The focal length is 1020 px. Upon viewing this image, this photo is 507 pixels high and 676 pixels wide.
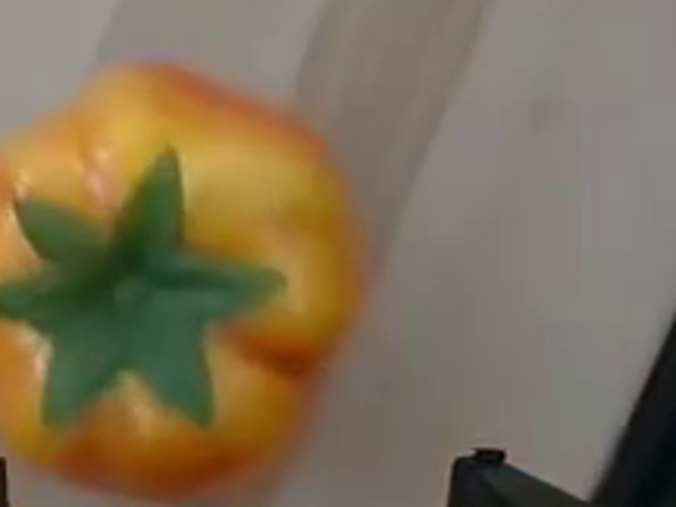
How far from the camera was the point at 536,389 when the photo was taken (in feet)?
0.77

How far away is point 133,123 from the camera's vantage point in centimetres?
17.0

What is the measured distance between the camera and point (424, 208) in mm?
233

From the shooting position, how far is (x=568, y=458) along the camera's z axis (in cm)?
23.3

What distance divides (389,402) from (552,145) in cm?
6.7

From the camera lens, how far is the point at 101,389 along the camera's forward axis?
0.16 m

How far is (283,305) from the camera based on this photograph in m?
0.17

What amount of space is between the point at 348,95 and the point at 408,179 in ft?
0.07

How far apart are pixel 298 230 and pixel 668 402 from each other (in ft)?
0.35

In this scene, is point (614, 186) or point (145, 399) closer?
point (145, 399)

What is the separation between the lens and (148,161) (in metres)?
0.17

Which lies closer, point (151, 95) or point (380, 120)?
point (151, 95)

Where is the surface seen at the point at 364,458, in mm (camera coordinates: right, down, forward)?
(5, 46, 228)

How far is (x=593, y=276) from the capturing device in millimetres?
237

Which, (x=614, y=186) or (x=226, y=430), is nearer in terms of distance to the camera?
(x=226, y=430)

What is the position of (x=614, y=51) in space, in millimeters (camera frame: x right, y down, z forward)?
(59, -44, 241)

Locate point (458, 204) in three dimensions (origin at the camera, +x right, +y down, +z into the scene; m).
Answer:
(0.025, -0.010, 0.234)

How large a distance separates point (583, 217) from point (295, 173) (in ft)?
0.28

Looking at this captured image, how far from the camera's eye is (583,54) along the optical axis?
24.0cm
